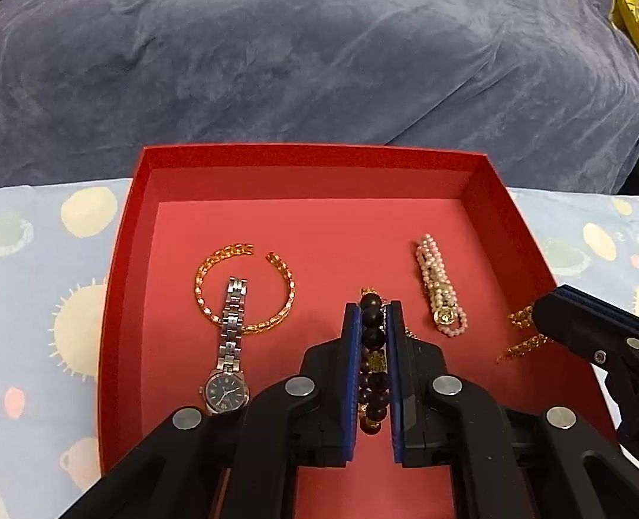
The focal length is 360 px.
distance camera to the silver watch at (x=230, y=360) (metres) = 0.18
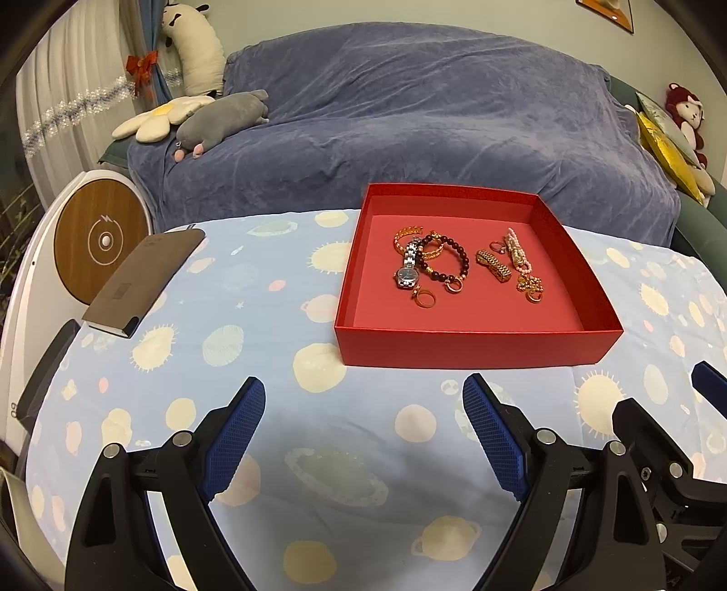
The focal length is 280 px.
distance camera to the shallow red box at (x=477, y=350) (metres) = 0.19
